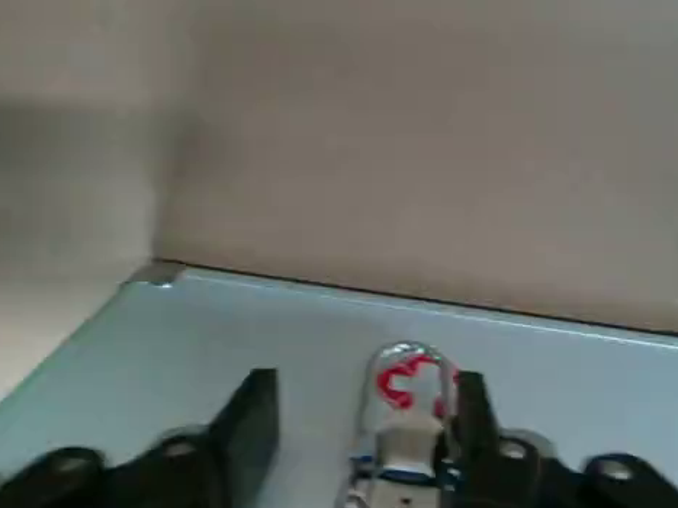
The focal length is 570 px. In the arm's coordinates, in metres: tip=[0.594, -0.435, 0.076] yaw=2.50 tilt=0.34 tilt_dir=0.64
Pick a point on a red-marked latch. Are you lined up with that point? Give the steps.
Red-marked latch: at (410, 386)
Spot straight below the gripper: (398, 258)
Error right in the image ≈ 0.010 m
Error up in the image ≈ -0.009 m
Image right, in the arm's axes = (cos(yaw), sin(yaw)) = (cos(2.50), sin(2.50)) = (-0.801, 0.598)
Image up, in the arm's axes = (-sin(yaw), cos(yaw)) = (-0.598, -0.801)
Move = error right · image right + error up · image up = 0.010 · (-0.801, 0.598) + (-0.009) · (-0.598, -0.801) = (-0.003, 0.013) m
Goal = tip + move = (0.594, -0.435) + (-0.003, 0.013) = (0.591, -0.422) m
Length of the move = √((-0.003)² + 0.013²) = 0.013 m
Lined up (within 0.02 m)? 0.013 < 0.02, so yes
